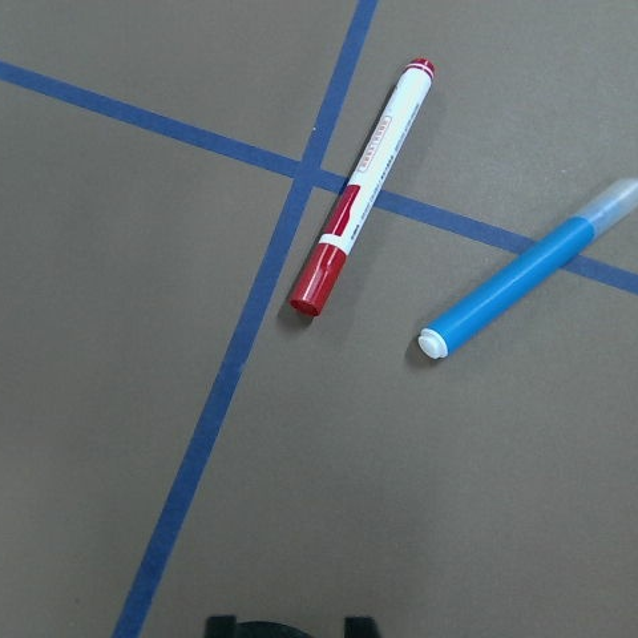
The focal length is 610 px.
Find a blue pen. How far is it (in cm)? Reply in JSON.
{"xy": [453, 328], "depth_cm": 26.6}
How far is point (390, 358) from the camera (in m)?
0.275
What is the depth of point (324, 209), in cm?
29.5
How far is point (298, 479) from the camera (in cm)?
25.9
